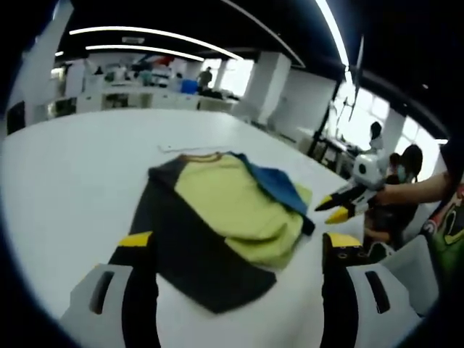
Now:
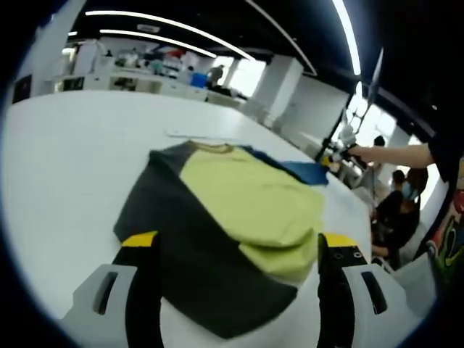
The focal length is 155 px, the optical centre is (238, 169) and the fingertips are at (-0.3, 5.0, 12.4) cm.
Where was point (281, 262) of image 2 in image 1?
[261, 252]
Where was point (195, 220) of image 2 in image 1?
[188, 223]
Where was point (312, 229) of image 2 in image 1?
[286, 224]
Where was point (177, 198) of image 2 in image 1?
[173, 207]
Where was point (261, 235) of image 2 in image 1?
[243, 230]
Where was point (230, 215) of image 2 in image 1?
[217, 216]
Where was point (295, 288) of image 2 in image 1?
[273, 273]
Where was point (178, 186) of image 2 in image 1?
[173, 197]
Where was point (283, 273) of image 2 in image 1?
[262, 261]
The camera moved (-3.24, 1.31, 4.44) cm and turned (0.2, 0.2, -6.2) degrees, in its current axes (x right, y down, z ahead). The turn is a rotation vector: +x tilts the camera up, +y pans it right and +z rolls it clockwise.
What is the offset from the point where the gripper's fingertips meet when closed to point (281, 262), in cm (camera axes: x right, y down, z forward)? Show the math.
Same point in image 1: (261, 252)
Lens distortion: too large to triangulate
Estimated depth ≈ 15.5 cm
Right of the camera ≈ 5.2 cm
Down from the camera ≈ 11.0 cm
From the fingertips = (right, down, depth) − fingertips = (5.2, 11.0, 15.5) − (-0.3, 5.0, 12.4) = (5.5, 6.0, 3.1) cm
Would the fingertips close on that exact spot? no
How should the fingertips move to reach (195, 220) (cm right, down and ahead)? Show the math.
Same point in image 1: (188, 223)
Lens distortion: too large to triangulate
Estimated depth ≈ 16.5 cm
Right of the camera ≈ -4.9 cm
Down from the camera ≈ 5.8 cm
From the fingertips = (right, down, depth) − fingertips = (-4.9, 5.8, 16.5) − (-0.3, 5.0, 12.4) = (-4.6, 0.8, 4.1) cm
Would the fingertips close on that exact spot? no
